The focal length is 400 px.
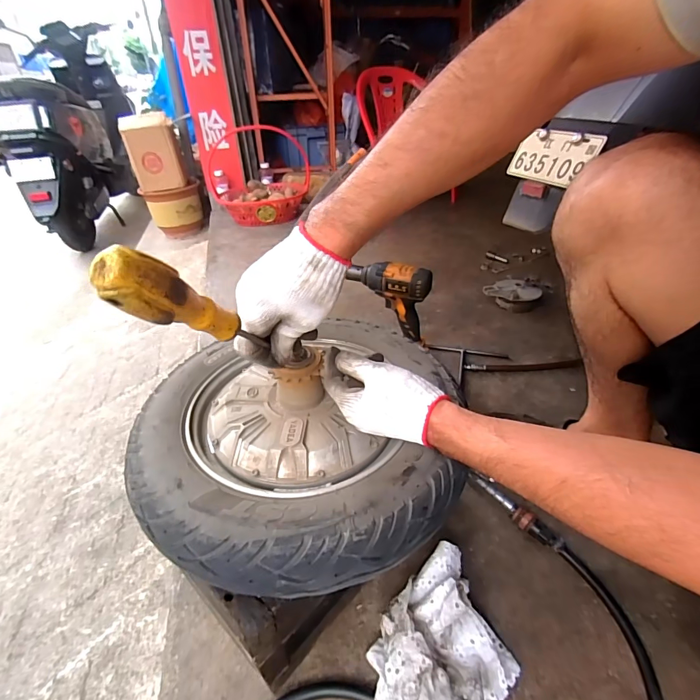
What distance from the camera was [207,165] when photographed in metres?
2.032

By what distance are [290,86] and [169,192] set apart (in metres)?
0.934

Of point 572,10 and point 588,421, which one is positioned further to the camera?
point 588,421

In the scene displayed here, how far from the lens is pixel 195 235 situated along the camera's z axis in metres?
2.141

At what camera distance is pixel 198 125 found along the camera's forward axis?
6.533 feet

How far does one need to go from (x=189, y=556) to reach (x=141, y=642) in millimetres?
266

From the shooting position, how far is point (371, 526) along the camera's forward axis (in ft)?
1.138

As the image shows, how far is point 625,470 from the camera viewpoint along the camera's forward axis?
0.255 metres

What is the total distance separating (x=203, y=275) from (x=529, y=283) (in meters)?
1.094

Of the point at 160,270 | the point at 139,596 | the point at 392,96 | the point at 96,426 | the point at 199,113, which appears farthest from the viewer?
the point at 392,96

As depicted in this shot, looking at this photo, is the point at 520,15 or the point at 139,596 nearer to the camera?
the point at 520,15

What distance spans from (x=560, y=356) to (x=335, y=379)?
28.31 inches

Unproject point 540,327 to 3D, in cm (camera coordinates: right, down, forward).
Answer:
(50.4, -6.0, 105.0)

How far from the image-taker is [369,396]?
0.394 meters

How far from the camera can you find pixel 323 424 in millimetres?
443

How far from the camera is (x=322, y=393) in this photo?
0.461 meters

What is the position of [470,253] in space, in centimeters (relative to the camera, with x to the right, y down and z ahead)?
(45.2, -36.0, 149.2)

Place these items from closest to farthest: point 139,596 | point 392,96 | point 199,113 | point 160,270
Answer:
point 160,270
point 139,596
point 199,113
point 392,96

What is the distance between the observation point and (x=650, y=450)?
0.887ft

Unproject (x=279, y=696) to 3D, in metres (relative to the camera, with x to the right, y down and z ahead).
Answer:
(-0.077, 0.377, 0.433)

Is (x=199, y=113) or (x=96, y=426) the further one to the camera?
(x=199, y=113)

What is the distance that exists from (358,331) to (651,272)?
36.2cm

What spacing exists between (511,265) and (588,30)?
3.976 feet
